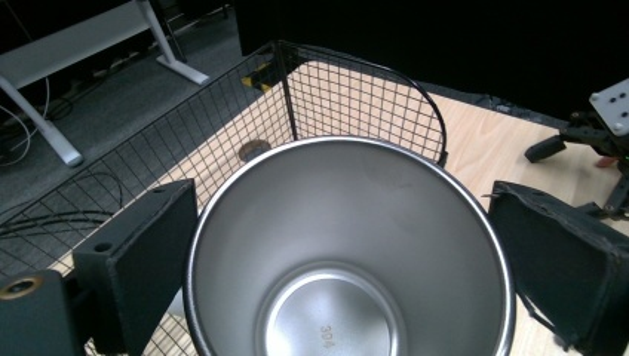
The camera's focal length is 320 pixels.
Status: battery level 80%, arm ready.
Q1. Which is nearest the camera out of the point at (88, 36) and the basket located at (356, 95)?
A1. The basket located at (356, 95).

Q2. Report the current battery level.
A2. 80%

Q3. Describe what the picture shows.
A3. A shiny metal cup sits between two dark gripper fingers, with a black wire basket on a light wooden surface behind it and a grey floor to the left.

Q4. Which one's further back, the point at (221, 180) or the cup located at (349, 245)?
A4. The point at (221, 180).

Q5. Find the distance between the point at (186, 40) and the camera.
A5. Approximately 223.3 cm.

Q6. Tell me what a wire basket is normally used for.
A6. It is normally used for holding or carrying things.

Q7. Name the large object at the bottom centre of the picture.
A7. It is a round metal cup or container, seen from above.

